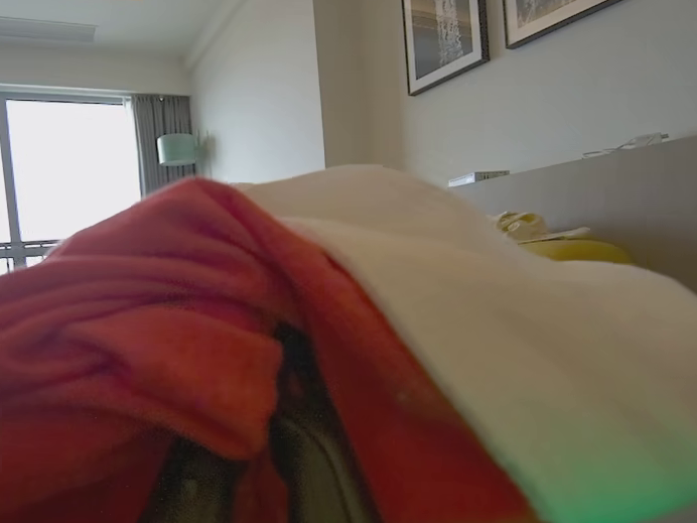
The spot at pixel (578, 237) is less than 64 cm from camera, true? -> no
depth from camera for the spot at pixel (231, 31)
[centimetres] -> 311.6
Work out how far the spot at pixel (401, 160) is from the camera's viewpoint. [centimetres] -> 233.0
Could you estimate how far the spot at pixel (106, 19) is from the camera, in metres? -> 3.058
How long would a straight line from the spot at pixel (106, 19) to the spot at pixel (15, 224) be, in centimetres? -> 155.8
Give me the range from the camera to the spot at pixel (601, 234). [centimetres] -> 129.1
